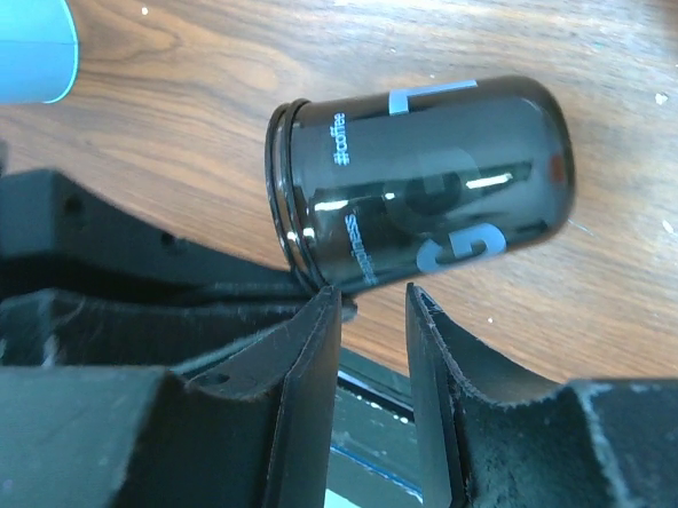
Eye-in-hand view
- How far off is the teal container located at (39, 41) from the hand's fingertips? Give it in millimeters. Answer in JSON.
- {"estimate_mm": 332}
